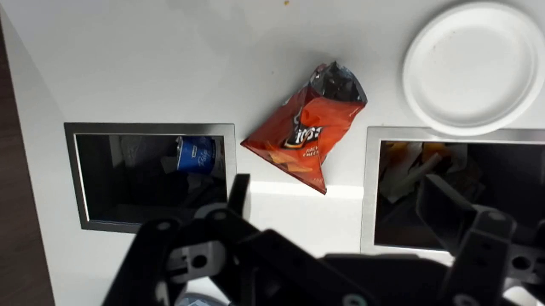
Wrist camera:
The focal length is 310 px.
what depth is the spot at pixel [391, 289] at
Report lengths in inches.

3.3 inches

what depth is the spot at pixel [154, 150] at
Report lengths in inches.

30.0 inches

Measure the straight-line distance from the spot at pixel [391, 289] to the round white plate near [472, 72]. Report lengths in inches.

14.7 inches

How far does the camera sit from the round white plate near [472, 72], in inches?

14.5 inches

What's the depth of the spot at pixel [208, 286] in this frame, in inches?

20.7 inches

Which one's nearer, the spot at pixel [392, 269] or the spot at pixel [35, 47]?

the spot at pixel [392, 269]

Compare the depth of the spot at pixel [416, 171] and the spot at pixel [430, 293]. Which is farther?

the spot at pixel [416, 171]

